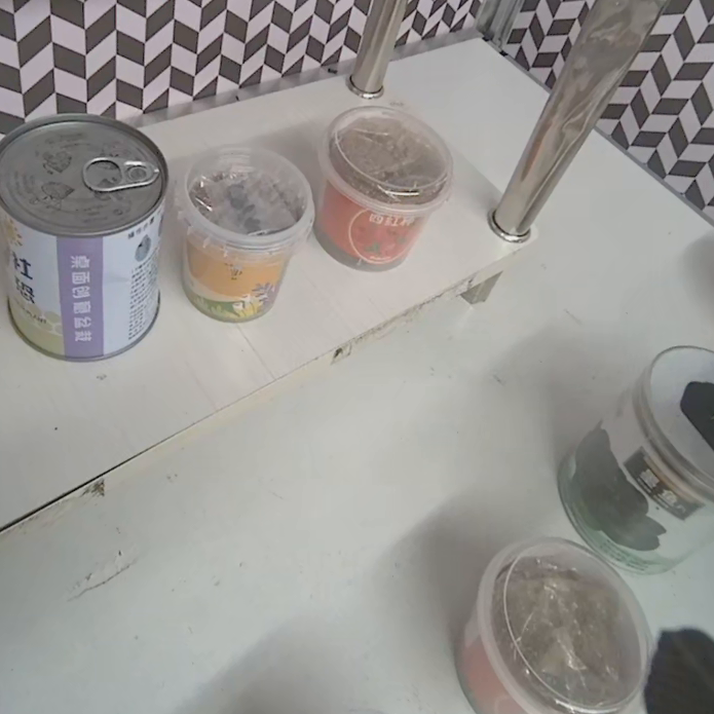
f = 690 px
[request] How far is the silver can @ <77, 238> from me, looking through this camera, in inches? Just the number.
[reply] 11.1
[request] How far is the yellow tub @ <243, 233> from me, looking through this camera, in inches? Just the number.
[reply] 13.0
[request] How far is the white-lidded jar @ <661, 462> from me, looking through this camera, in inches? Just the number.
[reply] 13.9
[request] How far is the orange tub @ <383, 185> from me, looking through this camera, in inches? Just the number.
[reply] 14.8
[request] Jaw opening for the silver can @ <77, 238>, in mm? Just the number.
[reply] 65
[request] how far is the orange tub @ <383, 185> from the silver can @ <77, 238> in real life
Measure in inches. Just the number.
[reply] 6.7
